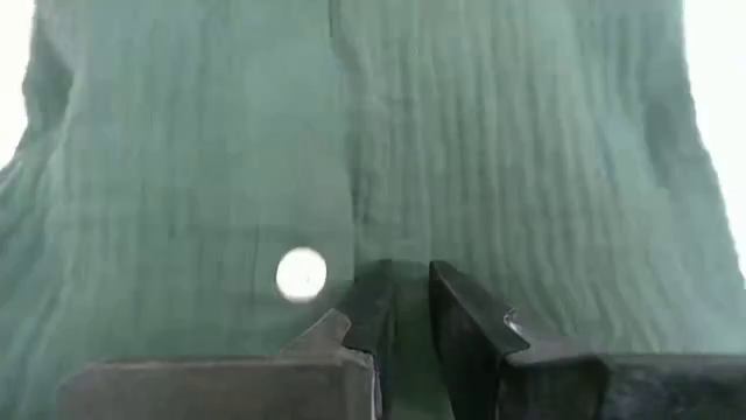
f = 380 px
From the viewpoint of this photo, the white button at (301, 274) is 4.4 in away.
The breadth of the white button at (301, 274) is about 0.6 in.
